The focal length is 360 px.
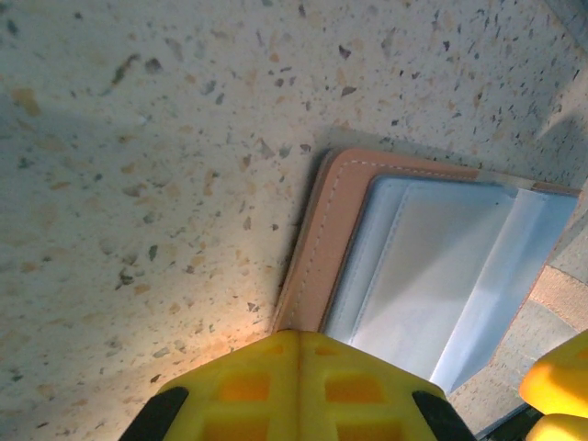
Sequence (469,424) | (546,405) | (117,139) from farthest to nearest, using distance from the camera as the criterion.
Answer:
(469,424) → (546,405) → (117,139)

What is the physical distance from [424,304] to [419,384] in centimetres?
5.5

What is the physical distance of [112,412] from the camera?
75mm

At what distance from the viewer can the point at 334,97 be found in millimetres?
73

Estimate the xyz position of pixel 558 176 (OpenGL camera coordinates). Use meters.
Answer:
(0.116, 0.019, -0.155)

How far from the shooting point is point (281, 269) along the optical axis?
8.5cm

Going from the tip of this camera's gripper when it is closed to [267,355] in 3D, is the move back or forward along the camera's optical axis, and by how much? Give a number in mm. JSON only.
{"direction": "back", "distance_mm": 17}

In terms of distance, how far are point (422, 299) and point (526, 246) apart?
0.067 meters

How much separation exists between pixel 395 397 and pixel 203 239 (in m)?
0.045

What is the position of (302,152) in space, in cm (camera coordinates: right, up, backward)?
(0.2, 1.4, -7.4)

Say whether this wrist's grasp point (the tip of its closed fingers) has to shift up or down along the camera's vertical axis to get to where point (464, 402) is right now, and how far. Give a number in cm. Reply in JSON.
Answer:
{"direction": "down", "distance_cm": 8.5}

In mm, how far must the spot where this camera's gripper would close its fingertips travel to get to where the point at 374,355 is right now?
30

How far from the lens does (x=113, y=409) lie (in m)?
0.075

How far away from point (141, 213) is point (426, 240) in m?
0.075

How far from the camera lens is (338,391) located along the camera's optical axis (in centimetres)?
6.9

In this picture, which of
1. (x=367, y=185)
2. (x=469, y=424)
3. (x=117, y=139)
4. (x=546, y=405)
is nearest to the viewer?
(x=117, y=139)

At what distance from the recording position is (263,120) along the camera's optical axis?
6.6 cm

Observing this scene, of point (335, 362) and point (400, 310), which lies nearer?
point (335, 362)

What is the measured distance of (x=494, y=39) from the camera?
92 millimetres

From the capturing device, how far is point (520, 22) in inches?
3.75

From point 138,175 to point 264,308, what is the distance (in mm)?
45

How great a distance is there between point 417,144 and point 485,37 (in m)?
0.032

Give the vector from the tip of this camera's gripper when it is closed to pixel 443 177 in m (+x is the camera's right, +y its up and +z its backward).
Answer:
(0.040, 0.046, -0.006)

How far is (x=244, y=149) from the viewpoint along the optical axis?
66 millimetres

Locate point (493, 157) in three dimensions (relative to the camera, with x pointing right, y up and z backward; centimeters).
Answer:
(6.6, 2.1, -11.8)

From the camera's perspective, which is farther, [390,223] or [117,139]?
[390,223]

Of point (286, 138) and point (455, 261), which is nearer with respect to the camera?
point (286, 138)
